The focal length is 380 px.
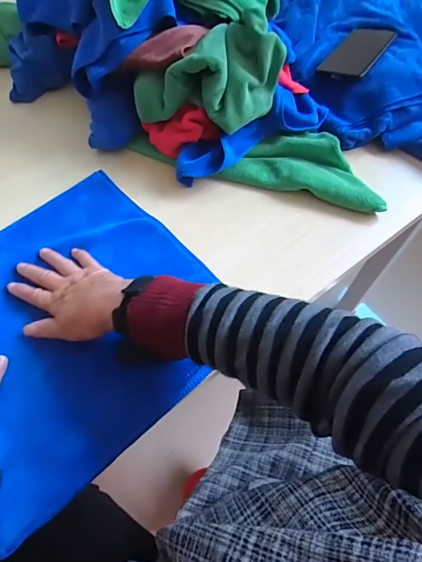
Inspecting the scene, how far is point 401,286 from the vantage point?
6.066ft

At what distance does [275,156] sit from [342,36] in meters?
0.316

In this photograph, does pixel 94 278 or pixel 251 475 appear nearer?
pixel 94 278

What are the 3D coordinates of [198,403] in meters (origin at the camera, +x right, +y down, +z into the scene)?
(-0.038, 0.369, 1.141)

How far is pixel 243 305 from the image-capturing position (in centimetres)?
30.2

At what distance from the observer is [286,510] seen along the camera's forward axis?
0.223 m

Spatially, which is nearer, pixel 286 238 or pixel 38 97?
pixel 286 238

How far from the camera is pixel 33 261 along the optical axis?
1.569 feet

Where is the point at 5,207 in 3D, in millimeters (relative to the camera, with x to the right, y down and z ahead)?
(-335, -120, 617)

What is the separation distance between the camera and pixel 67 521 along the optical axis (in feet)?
1.881

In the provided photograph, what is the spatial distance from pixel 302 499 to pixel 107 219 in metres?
0.410

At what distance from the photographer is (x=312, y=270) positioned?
491 millimetres

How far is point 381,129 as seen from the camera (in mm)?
579

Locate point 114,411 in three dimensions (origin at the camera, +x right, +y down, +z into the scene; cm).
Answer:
(-10.1, 13.7, 39.7)

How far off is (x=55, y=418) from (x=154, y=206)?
0.989ft

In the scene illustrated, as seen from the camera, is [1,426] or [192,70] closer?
[1,426]

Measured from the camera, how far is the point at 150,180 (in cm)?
56.2

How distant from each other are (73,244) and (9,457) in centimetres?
25.2

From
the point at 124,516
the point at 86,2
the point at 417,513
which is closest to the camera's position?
the point at 417,513

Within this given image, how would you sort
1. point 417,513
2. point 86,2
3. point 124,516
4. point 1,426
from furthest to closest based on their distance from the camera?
point 124,516 > point 86,2 > point 1,426 > point 417,513

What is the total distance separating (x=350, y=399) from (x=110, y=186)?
1.438 ft

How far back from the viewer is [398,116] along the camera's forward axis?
582mm

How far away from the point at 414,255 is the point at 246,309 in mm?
1662
